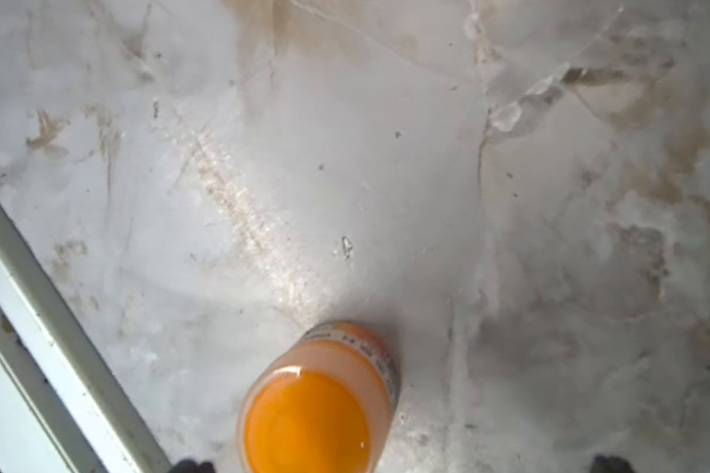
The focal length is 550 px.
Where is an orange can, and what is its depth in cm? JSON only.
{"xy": [324, 398], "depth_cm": 12.3}
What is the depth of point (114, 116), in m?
0.167
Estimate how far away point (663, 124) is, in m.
0.147
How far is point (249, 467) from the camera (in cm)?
12.7
